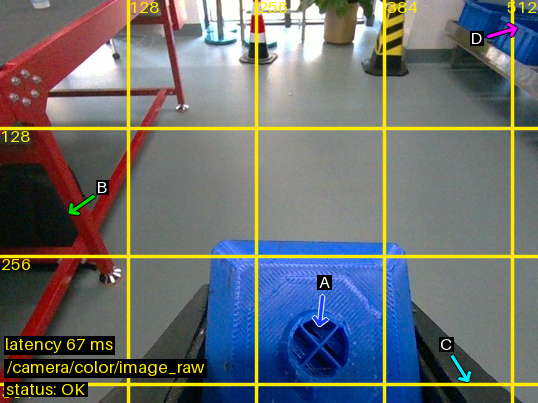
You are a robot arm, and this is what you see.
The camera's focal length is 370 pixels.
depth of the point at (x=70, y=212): 112.1 cm
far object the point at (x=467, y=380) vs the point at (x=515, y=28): the point at (x=515, y=28)
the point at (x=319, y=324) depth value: 6.8 cm
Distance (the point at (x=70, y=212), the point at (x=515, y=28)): 249.1 cm
